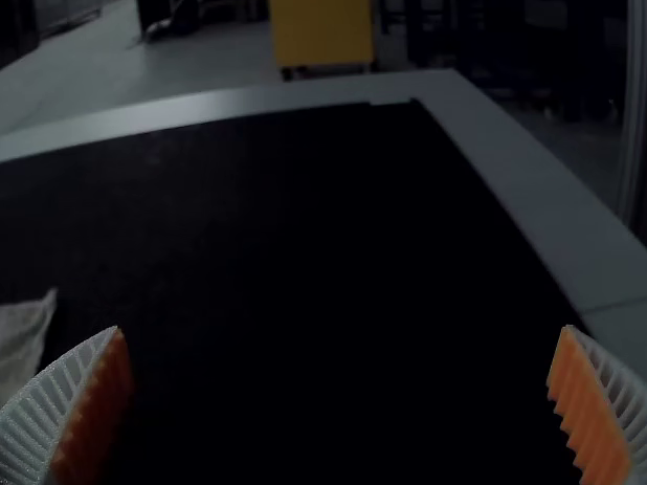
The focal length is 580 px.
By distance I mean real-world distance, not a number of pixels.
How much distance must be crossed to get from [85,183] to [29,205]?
0.089 m

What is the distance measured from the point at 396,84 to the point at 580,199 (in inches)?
21.85

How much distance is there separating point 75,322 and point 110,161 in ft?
1.358

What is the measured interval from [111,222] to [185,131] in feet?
1.019

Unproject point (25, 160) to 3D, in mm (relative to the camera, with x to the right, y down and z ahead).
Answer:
(-525, -147, 876)

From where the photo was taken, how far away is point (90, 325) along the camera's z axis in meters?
0.443

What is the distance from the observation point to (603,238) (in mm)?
503

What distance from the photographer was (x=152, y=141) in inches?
33.84

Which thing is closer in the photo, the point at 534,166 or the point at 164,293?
the point at 164,293

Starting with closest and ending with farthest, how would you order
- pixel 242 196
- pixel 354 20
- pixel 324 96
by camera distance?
1. pixel 242 196
2. pixel 324 96
3. pixel 354 20

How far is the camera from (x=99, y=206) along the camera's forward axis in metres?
0.658

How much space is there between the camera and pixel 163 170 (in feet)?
2.436

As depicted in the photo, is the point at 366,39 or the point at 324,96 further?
the point at 366,39

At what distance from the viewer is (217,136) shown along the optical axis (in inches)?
33.02

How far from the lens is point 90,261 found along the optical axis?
0.541 m

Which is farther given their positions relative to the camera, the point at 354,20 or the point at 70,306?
the point at 354,20

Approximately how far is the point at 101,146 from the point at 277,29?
311.2cm

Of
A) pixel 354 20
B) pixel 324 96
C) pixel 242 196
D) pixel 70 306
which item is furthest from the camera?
pixel 354 20

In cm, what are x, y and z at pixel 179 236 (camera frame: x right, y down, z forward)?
(-14.5, -0.7, 56.8)

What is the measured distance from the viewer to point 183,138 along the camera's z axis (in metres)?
0.852

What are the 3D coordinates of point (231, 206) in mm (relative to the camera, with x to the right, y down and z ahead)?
(-99, -39, 616)

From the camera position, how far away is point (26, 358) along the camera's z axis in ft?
1.317

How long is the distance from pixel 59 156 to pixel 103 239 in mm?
379
